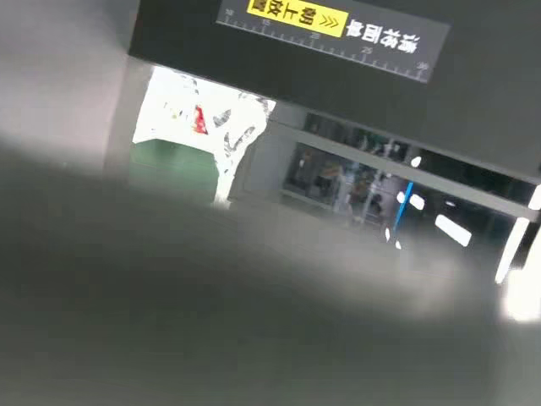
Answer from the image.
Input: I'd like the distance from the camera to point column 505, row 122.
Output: The distance between the lens and point column 505, row 122 is 30.1 cm.
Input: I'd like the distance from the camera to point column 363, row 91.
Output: The distance between the lens and point column 363, row 91 is 32.3 cm.
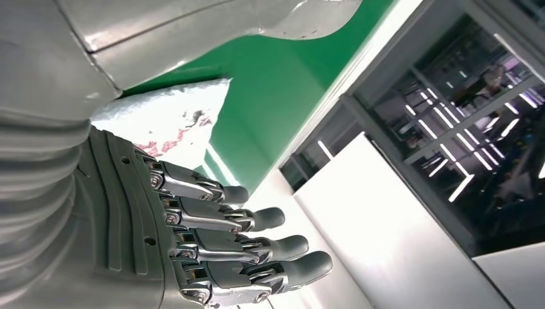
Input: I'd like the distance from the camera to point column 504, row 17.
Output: The distance between the lens and point column 504, row 17 is 173.3 cm.
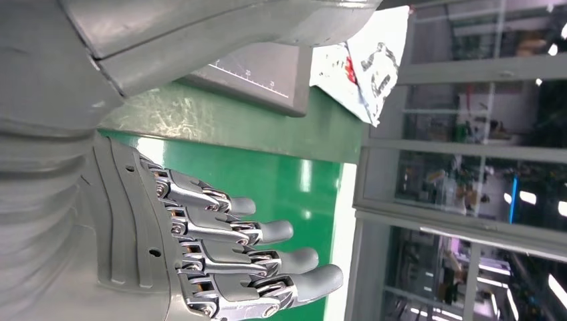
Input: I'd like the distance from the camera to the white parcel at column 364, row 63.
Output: The distance between the lens and the white parcel at column 364, row 63 is 50.8 cm.
